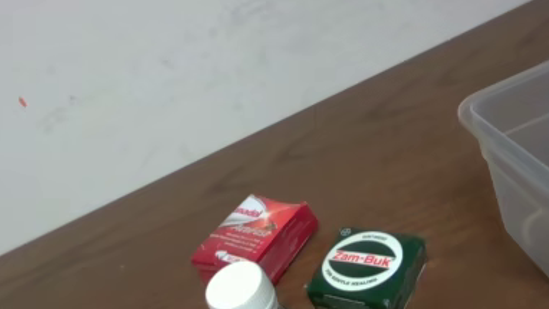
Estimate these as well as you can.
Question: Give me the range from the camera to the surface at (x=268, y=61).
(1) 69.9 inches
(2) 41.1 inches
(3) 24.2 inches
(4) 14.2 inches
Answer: 3

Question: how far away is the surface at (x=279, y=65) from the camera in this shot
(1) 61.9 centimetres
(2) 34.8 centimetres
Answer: 1

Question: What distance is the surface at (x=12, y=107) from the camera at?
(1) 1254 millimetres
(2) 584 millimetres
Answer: 2

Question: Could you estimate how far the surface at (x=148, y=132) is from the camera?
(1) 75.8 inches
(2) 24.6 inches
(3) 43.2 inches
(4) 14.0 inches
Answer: 2

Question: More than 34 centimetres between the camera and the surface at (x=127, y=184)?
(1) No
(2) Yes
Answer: 2

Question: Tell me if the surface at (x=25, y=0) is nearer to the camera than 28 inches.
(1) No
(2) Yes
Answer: 2

